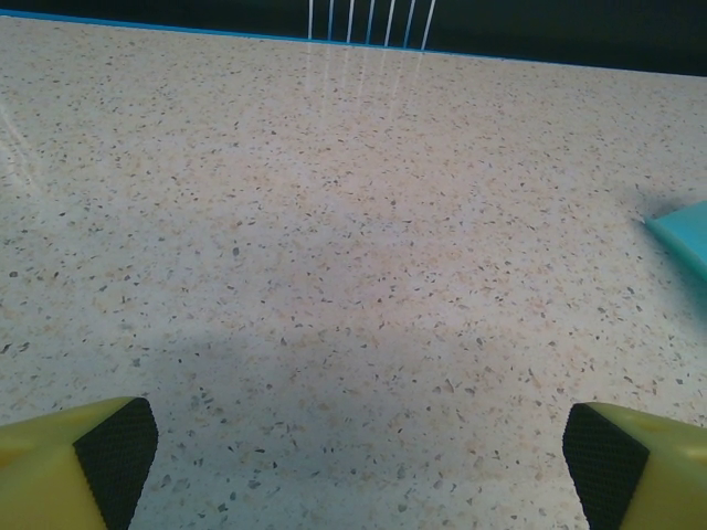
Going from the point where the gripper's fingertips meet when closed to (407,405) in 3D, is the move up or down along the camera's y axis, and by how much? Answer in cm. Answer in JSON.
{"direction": "down", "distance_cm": 2.4}

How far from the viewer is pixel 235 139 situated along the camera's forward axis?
27.7 cm

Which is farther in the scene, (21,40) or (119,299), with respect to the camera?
(21,40)

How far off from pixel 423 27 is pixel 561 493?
0.393 metres

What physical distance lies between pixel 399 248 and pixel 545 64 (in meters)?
0.296

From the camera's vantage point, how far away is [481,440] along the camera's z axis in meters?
0.171

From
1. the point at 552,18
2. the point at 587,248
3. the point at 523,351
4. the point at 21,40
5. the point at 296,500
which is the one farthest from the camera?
the point at 552,18

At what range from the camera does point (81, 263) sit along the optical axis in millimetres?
203

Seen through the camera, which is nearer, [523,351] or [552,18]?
[523,351]

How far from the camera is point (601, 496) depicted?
0.264 ft

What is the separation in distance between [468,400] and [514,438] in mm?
22

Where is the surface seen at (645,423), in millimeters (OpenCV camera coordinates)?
(53, 29, 78)

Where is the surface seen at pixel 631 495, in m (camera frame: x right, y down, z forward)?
(0.047, 0.039, 0.072)

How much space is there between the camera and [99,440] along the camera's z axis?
7.6cm

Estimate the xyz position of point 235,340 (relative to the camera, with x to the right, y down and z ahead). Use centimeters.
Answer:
(-5.1, 3.3, 18.6)

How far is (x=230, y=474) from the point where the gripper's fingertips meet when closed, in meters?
0.085

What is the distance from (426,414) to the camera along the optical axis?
6.88 inches

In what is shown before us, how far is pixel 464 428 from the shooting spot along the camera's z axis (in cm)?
17.3

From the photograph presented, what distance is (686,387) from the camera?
0.197 meters

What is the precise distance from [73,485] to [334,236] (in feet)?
0.570

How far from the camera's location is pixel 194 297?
7.78 inches

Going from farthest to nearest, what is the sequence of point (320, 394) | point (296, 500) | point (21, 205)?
point (21, 205) > point (320, 394) > point (296, 500)

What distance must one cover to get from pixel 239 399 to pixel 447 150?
0.696ft

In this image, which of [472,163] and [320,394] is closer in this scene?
[320,394]

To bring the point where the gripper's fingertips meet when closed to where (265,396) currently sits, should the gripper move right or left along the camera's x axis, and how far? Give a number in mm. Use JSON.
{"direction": "left", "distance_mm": 36}

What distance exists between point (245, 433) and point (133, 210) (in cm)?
13.7

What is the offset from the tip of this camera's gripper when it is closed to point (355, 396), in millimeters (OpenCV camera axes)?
(-1, 20, 83)
